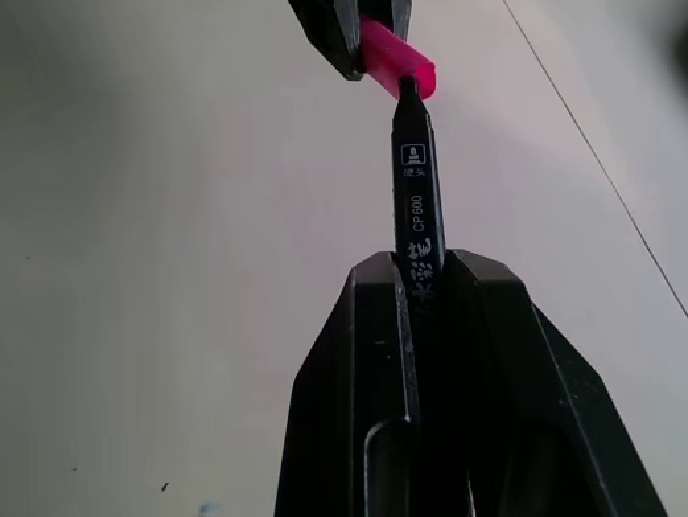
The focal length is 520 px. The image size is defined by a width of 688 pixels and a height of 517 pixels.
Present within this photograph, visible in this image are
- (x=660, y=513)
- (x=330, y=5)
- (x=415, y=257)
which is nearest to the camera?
(x=660, y=513)

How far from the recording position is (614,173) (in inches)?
10.70

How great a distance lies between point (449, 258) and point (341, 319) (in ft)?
0.10

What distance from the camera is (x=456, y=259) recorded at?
0.291ft

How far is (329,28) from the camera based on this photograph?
127 millimetres

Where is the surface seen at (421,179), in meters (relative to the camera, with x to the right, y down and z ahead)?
(0.015, -0.015, 0.099)

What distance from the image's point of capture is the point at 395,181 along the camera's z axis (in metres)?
0.10

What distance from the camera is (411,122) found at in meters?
0.11

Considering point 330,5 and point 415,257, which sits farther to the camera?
point 330,5

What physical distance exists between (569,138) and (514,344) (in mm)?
248

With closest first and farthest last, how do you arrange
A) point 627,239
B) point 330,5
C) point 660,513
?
point 660,513 → point 330,5 → point 627,239

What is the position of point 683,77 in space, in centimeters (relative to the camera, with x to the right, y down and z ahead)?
(22.2, -11.9, 33.4)

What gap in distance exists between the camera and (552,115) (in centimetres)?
28.4

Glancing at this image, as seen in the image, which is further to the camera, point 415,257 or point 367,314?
point 415,257

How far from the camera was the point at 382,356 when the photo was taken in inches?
2.50

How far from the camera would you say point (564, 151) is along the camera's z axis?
0.889 feet

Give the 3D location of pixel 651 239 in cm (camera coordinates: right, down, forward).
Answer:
(15.1, -0.9, 25.3)

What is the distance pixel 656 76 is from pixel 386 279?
0.34 m

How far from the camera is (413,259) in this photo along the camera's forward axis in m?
0.09

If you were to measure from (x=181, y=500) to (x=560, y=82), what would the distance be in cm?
28.8

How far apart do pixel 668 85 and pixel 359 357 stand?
0.35m

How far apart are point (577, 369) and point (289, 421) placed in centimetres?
3.6
